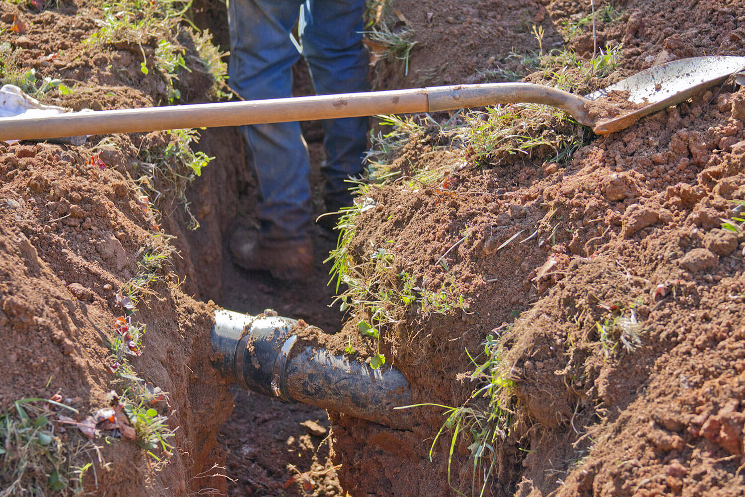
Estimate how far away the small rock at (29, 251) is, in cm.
175.6
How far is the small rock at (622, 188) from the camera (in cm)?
189.5
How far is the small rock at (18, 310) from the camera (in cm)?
157.0
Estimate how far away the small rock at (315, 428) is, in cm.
286.3
